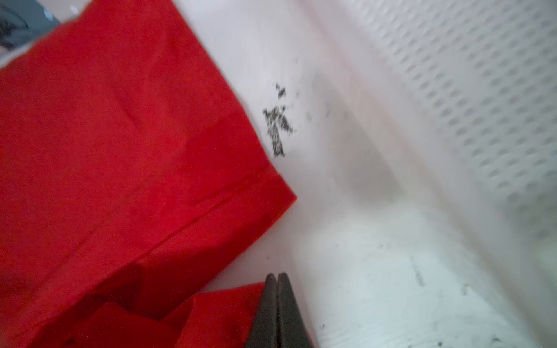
Looking through the camera, pixel (208, 159) is about 180 millimetres away.
The range from the camera to pixel (193, 18) is 219 millimetres.
As the crow flies, pixel (432, 117) to pixel (97, 224) is 311 millimetres.
Seen from the camera, pixel (432, 117) lies at a depth of 166 millimetres.
The estimated depth of pixel (351, 77) from the camera is 183 millimetres.
From where the picture was taken, pixel (481, 217) is about 149 millimetres away.
Pixel (97, 224) lies at roughly 179 millimetres from the camera.
